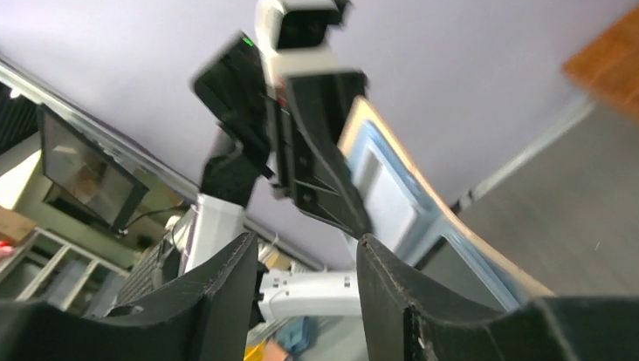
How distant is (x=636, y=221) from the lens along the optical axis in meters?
0.471

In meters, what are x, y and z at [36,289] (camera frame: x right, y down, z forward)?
(-2.598, 0.998, 3.342)

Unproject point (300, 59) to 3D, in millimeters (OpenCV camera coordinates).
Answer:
(-14, -89, 282)

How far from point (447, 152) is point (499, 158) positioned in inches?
4.36

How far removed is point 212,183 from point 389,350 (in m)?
0.342

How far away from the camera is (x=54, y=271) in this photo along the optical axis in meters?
3.567

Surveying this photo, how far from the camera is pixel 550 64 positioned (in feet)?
2.233

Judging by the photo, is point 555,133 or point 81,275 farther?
point 81,275

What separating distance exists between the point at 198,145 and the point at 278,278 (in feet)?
1.140

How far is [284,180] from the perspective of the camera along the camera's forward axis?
0.296m

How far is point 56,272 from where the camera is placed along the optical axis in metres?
3.561

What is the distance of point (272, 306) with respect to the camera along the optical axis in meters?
0.528

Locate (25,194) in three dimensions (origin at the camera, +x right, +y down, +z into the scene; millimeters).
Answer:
(-2928, 136, 3667)

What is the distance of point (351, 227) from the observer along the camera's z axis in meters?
0.244

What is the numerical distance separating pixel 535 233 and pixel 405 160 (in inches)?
18.70

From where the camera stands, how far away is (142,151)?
74.2 centimetres

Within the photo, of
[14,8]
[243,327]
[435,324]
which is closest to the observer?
[435,324]

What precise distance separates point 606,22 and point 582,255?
0.414m

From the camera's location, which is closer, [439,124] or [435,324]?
[435,324]

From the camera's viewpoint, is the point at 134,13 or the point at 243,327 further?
the point at 134,13

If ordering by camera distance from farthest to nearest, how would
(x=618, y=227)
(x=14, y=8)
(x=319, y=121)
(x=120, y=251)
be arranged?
(x=120, y=251)
(x=14, y=8)
(x=618, y=227)
(x=319, y=121)

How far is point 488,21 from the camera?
643 mm

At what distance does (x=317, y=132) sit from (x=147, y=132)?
588mm
